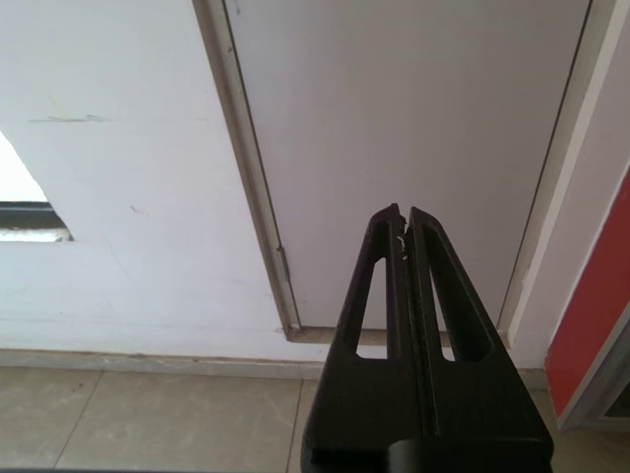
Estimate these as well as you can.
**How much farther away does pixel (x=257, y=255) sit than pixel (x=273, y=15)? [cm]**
31.9cm.

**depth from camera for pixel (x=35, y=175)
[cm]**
93.1cm.

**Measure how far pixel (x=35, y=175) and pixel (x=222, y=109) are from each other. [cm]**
41.8cm.

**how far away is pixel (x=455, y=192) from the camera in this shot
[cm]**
83.7cm.

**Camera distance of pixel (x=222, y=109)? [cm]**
76.4cm.

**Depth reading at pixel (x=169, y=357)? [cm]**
134.4cm.

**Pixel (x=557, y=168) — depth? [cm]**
77.1cm.

